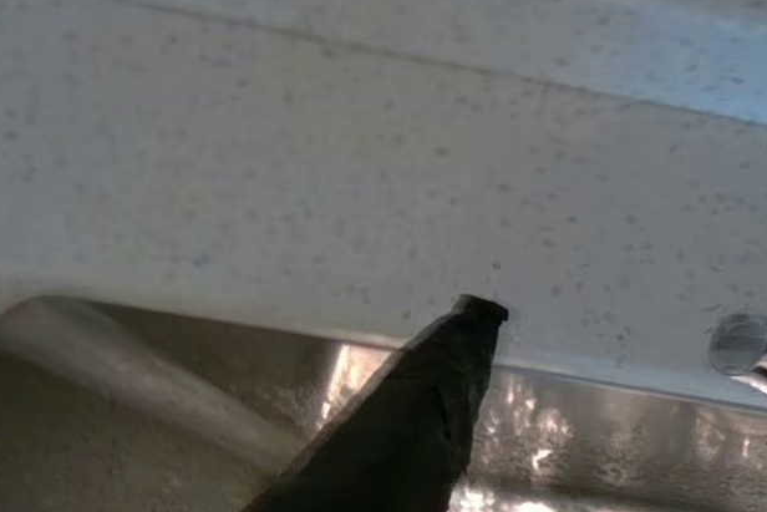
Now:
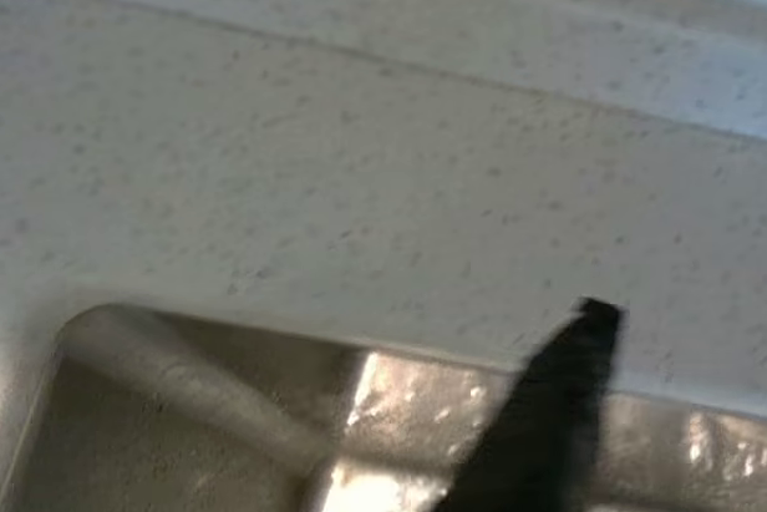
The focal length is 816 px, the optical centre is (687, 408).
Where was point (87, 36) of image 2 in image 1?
[18, 20]
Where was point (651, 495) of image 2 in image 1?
[627, 488]
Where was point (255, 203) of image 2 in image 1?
[194, 189]
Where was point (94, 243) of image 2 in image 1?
[26, 232]
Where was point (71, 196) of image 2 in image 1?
[2, 183]
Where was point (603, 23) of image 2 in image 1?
out of view
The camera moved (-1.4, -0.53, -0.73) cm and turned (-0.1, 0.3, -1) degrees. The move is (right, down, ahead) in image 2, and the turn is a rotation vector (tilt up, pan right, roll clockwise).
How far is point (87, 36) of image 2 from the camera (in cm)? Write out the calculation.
In image 1: (18, 20)
Lens distortion: small
With the camera's turn undone = (18, 20) rotated by (0.1, -0.3, 1) degrees = (17, 5)
Parallax in x = 17 - 87 = -70 px
Pixels from centre = 17 - 687 = -670 px
Depth = (focal length * move right - pixels from centre * move ahead) / parallax = (816 * (-1.4) - (-670) * (-0.73)) / (-70) = (-1142.4 - 489.1) / (-70) = -1631.5 / (-70) = 23.3 cm
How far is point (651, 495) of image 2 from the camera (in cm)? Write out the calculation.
In image 1: (627, 488)
Lens distortion: small
With the camera's turn undone = (627, 488) rotated by (0.1, -0.3, 1) degrees = (621, 485)
Parallax in x = 621 - 651 = -30 px
Pixels from centre = 621 - 687 = -66 px
Depth = (focal length * move right - pixels from centre * move ahead) / parallax = (816 * (-1.4) - (-66) * (-0.73)) / (-30) = (-1142.4 - 48.18) / (-30) = -1190.58 / (-30) = 39.7 cm
